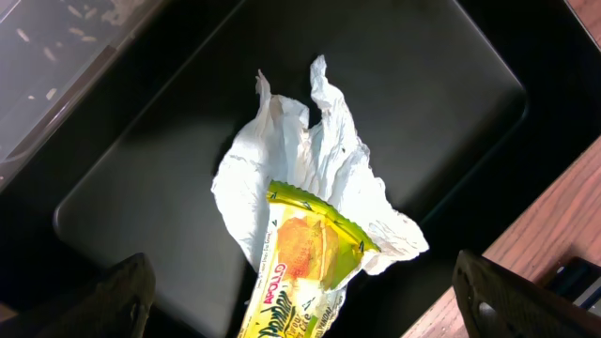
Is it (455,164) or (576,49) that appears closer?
(576,49)

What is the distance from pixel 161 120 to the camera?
16.3 cm

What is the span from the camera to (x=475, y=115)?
0.609 feet

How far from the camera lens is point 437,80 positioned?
0.586ft

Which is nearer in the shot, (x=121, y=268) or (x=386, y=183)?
(x=121, y=268)

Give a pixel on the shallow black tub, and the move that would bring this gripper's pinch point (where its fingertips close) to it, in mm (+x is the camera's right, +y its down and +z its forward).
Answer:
(141, 188), offset (-86, -24, 72)

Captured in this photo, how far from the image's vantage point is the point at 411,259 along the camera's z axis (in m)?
0.185

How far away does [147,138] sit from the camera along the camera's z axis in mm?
163

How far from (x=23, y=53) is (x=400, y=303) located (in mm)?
229

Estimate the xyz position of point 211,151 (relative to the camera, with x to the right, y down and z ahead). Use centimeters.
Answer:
(-4.8, -0.9, 16.9)

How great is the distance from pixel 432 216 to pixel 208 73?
15.8 centimetres

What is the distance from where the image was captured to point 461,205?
184mm

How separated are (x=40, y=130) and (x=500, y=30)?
0.817 feet

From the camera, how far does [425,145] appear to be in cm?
18.4

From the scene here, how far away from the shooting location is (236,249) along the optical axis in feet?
0.590

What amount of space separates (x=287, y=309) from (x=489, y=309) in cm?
10.4

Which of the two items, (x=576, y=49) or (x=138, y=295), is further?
(x=576, y=49)

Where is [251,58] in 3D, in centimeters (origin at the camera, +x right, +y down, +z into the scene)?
(-2.5, -5.9, 16.3)
